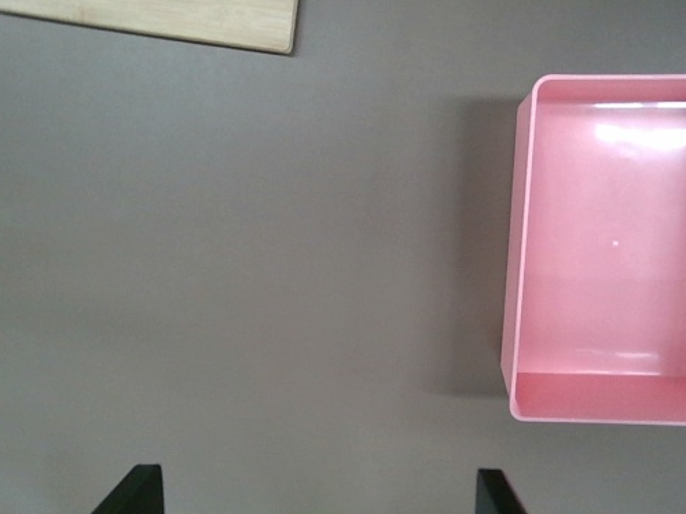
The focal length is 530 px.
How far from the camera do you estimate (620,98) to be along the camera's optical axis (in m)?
0.519

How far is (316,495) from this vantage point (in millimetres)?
659

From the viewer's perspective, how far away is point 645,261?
56.5 cm

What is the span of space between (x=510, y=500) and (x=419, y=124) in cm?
48.7

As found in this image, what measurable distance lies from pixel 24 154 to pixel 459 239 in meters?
0.501

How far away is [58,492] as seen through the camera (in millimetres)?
697

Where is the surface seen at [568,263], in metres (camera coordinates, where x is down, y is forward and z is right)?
(0.007, 0.574, 0.247)

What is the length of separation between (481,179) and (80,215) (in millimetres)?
456

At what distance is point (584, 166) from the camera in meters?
0.555

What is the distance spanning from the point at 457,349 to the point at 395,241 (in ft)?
0.477

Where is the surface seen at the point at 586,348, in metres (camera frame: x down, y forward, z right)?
(0.103, 0.588, 0.276)

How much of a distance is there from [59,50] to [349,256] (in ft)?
1.262

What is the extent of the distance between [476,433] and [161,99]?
0.524m

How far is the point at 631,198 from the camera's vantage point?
55.5cm

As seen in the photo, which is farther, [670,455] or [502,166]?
[670,455]

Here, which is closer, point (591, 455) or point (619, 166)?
point (619, 166)

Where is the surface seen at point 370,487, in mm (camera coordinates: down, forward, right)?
(288, 649, 34)

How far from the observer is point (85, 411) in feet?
2.196

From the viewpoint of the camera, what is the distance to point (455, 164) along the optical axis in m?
0.571

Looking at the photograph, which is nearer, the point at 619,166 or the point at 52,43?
the point at 619,166

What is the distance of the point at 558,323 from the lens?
0.586 metres
